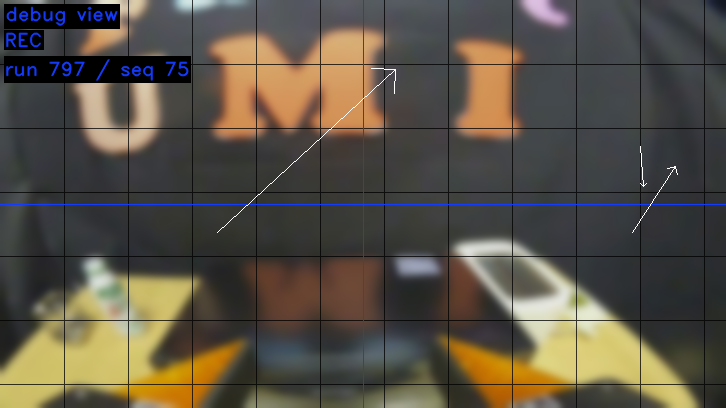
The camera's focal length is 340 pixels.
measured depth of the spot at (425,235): 77 cm
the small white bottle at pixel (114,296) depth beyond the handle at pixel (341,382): 21 cm
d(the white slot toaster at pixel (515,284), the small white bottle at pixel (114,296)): 66 cm
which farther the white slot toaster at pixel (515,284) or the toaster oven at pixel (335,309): The white slot toaster
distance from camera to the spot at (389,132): 68 cm
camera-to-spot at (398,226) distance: 76 cm
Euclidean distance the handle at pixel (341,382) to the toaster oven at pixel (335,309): 10 cm
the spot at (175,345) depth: 26 cm
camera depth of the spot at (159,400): 8 cm
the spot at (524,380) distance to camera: 9 cm
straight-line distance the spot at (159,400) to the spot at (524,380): 13 cm
